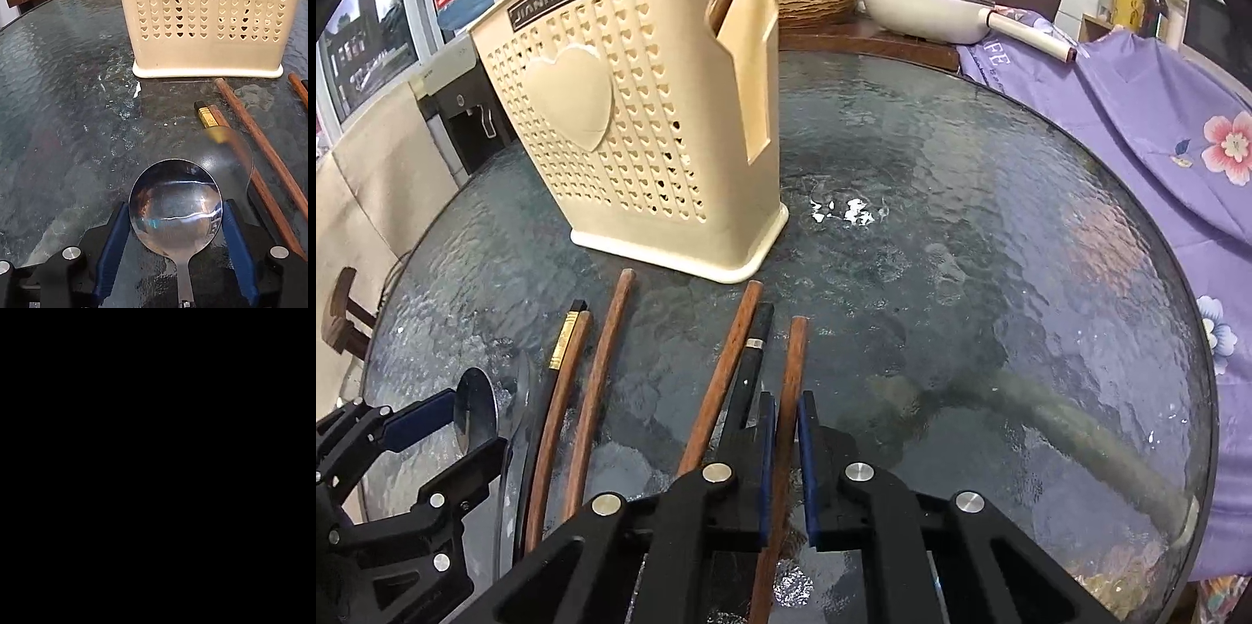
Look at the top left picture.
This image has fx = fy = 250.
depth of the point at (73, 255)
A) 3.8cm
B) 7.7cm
B

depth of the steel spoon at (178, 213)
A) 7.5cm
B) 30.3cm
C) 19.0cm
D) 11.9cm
D

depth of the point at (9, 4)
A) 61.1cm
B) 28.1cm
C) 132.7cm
A

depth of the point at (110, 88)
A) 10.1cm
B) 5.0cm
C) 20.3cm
C

